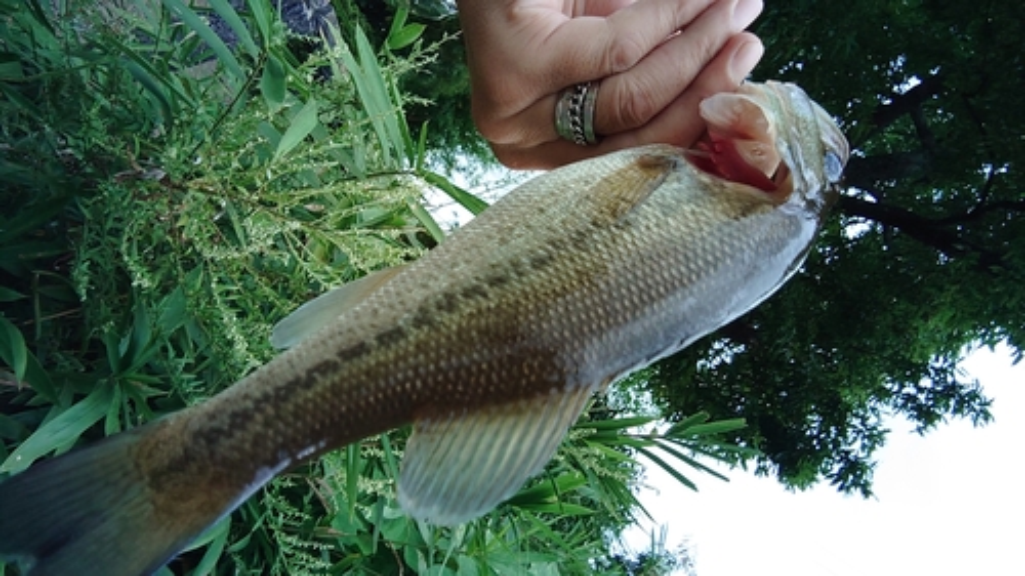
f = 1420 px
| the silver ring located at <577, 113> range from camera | 47.1 centimeters |
